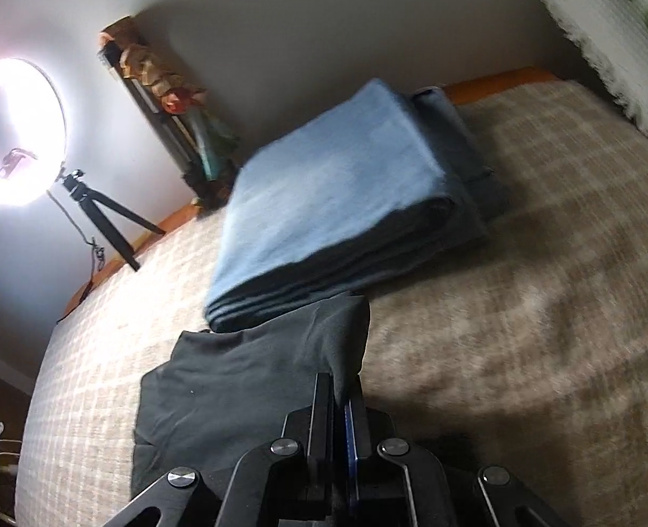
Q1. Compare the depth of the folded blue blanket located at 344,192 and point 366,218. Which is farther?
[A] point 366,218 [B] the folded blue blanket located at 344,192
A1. B

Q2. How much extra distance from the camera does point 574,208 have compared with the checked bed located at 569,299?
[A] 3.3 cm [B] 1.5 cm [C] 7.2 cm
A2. A

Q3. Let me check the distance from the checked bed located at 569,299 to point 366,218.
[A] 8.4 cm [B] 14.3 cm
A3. B

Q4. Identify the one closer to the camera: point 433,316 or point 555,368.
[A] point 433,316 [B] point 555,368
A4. B

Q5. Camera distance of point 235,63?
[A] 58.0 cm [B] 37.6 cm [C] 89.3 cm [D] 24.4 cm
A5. B

